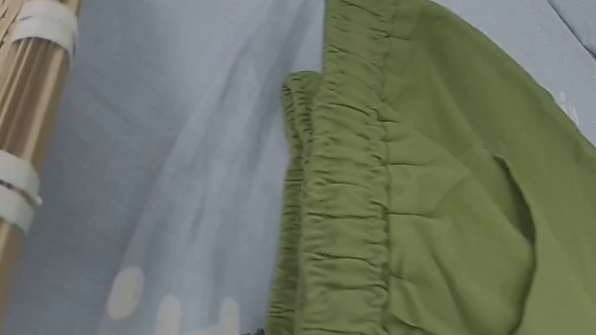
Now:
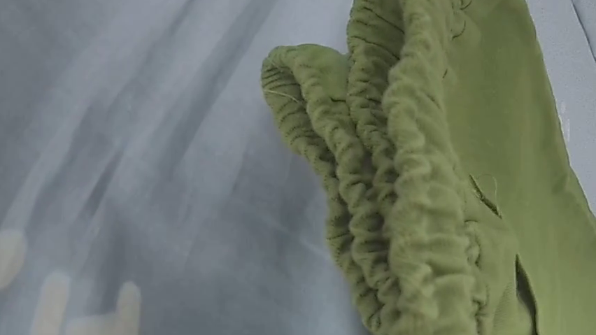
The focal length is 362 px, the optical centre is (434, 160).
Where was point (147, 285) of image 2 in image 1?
[240, 297]
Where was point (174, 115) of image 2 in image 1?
[237, 163]
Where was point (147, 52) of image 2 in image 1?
[207, 121]
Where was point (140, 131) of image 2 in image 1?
[214, 179]
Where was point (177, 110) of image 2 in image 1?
[238, 159]
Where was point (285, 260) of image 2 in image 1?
hidden
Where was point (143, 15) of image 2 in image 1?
[197, 94]
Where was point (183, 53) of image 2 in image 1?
[233, 117]
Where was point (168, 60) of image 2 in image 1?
[224, 124]
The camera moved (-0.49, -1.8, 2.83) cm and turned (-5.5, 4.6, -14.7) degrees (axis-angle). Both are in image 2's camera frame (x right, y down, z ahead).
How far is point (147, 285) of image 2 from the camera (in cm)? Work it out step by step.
Same point in image 1: (240, 297)
Lens distortion: too large to triangulate
Depth by eye ≈ 8.3 cm
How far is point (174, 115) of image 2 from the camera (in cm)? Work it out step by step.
Same point in image 1: (237, 163)
Lens distortion: too large to triangulate
Depth by eye ≈ 9.4 cm
